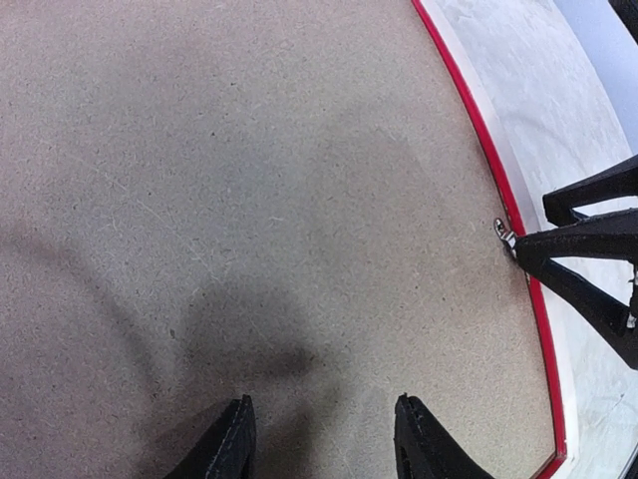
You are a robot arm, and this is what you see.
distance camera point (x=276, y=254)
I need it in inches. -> Roughly 4.3 inches.
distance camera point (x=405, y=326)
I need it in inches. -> Roughly 4.8 inches.
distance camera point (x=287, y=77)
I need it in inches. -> Roughly 4.9 inches.
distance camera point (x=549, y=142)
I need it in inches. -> Roughly 8.6 inches.
